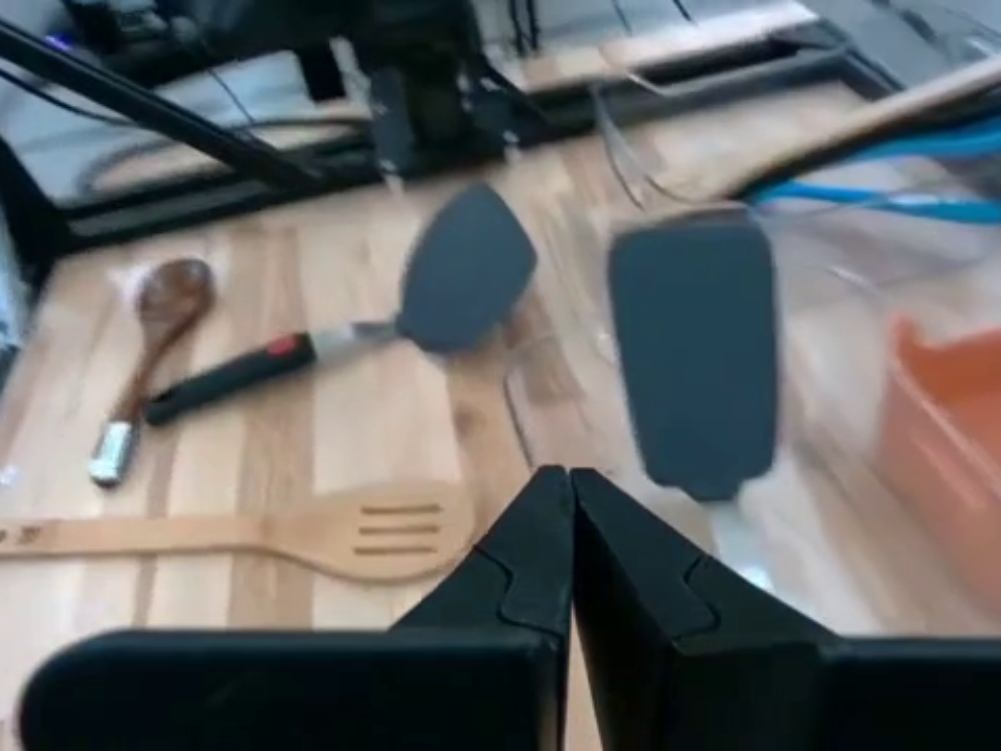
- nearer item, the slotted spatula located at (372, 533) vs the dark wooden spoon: slotted spatula
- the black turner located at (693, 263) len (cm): 12
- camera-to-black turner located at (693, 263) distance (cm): 30
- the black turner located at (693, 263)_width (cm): 7
